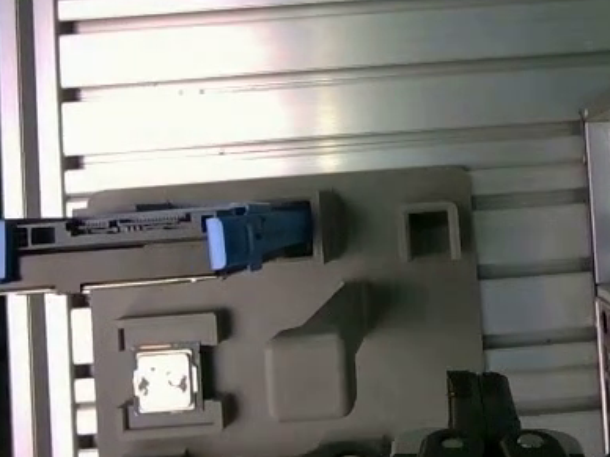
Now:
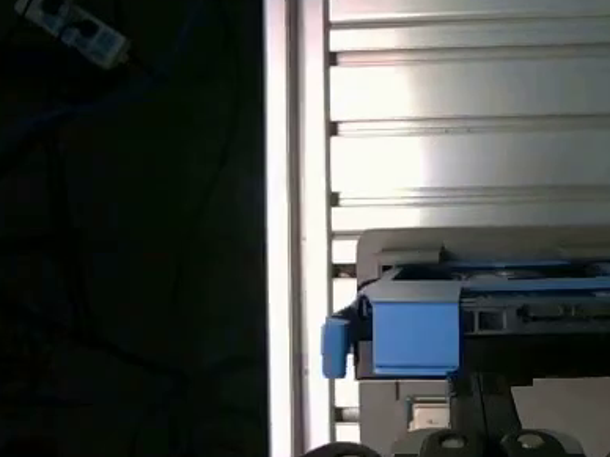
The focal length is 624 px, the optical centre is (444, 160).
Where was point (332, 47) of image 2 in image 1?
[62, 17]
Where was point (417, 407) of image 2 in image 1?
[140, 356]
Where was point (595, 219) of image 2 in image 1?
[317, 169]
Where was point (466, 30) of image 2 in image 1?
out of view
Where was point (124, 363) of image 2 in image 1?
hidden
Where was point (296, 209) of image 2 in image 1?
[33, 175]
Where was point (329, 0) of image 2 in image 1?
out of view
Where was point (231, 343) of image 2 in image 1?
hidden
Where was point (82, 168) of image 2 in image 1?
out of view
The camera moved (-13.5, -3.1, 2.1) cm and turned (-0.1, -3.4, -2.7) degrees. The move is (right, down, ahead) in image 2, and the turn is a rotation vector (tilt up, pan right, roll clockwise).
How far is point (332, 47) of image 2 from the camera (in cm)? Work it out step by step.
In image 1: (62, 17)
Lens distortion: small
Corrected for the turn = (62, 17) rotated by (0.1, 3.4, 2.7) degrees = (118, 4)
Parallax in x = 118 - 332 = -214 px
Pixels from centre = 118 - 444 = -326 px
Depth = (focal length · move right - pixels from centre · move ahead) / parallax = (624 · (-13.5) - (-326) · 2.1) / (-214) = (-8424 - (-684.6)) / (-214) = -7739.4 / (-214) = 36.2 cm
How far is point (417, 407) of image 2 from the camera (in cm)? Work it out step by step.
In image 1: (140, 356)
Lens distortion: small
Corrected for the turn = (140, 356) rotated by (0.1, 3.4, 2.7) degrees = (176, 336)
Parallax in x = 176 - 417 = -241 px
Pixels from centre = 176 - 444 = -268 px
Depth = (focal length · move right - pixels from centre · move ahead) / parallax = (624 · (-13.5) - (-268) · 2.1) / (-241) = (-8424 - (-562.8)) / (-241) = -7861.2 / (-241) = 32.6 cm
